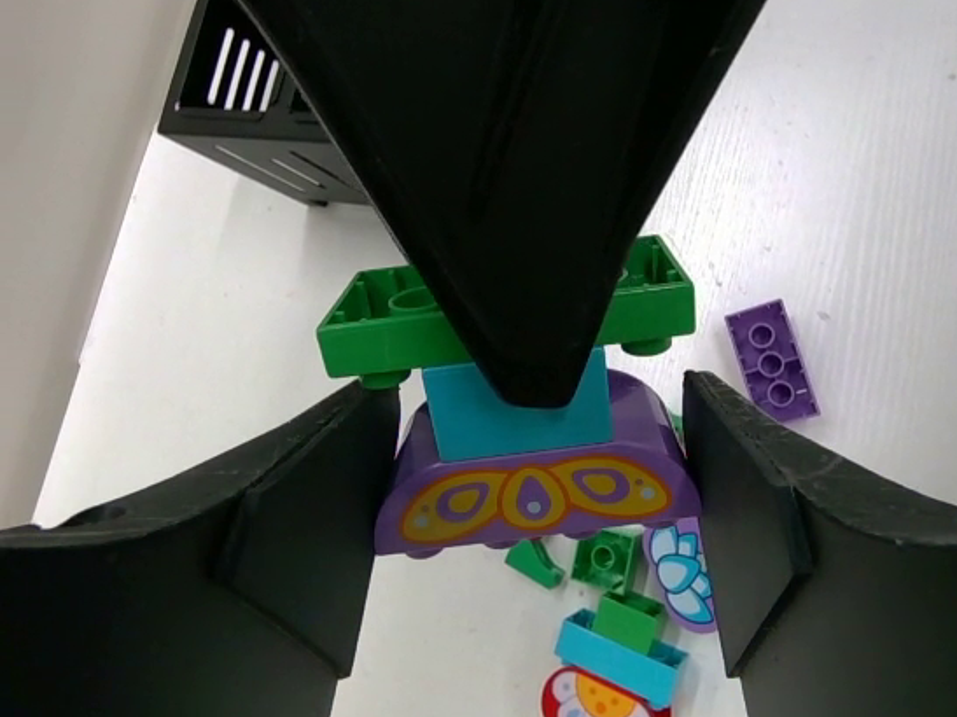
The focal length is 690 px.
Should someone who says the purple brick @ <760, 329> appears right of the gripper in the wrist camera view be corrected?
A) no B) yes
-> A)
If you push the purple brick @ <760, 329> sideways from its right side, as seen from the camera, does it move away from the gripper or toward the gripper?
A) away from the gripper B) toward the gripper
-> B)
